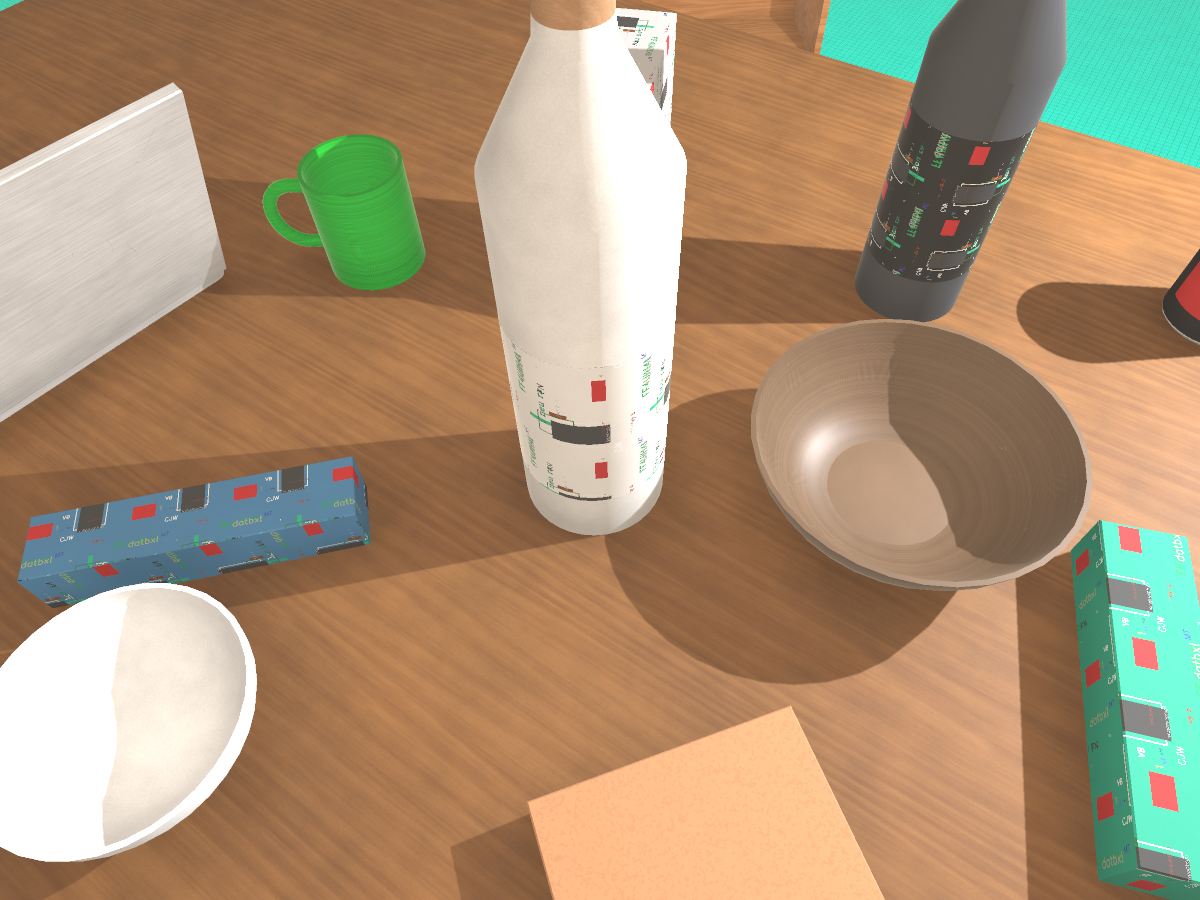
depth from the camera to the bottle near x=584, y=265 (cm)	32.2
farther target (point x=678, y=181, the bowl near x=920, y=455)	bowl near x=920, y=455
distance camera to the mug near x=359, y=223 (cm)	57.8
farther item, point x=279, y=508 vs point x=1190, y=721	point x=279, y=508
